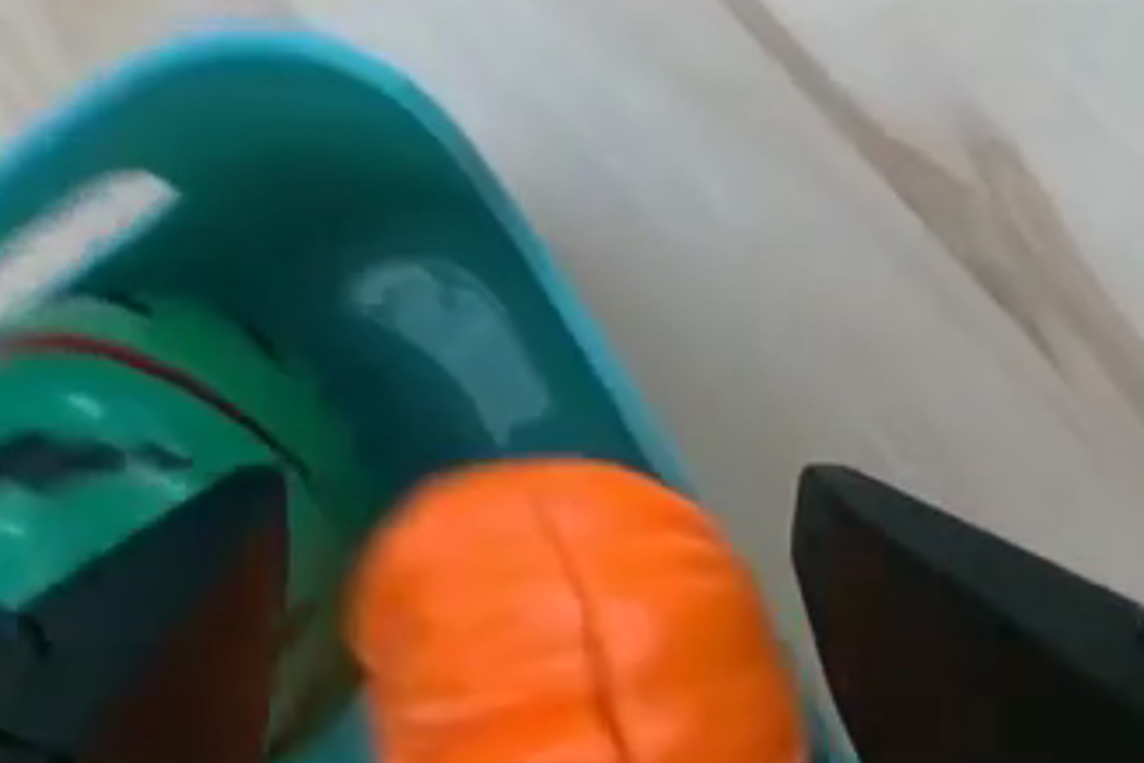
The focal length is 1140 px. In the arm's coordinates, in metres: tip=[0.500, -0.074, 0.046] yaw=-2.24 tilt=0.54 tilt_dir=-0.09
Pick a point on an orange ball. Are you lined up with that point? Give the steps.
Orange ball: pixel (565, 645)
Where the gripper would land: (551, 526)
Offset right in the image ≈ 0.006 m
Offset up in the image ≈ -0.007 m
Image right, in the arm's axes = (cos(yaw), sin(yaw)) = (cos(-2.24), sin(-2.24)) = (-0.620, -0.784)
Image up, in the arm's axes = (-sin(yaw), cos(yaw)) = (0.784, -0.620)
Move = offset right × image right + offset up × image up = 0.006 × (-0.620, -0.784) + (-0.007) × (0.784, -0.620) = (-0.009, 0.000) m
New position = tip + move = (0.500, -0.074) + (-0.009, 0.000) = (0.491, -0.074) m
Distance to move = √((-0.009)² + 0.000²) = 0.009 m
Lined up (within 0.02 m)? 0.009 < 0.02, so yes
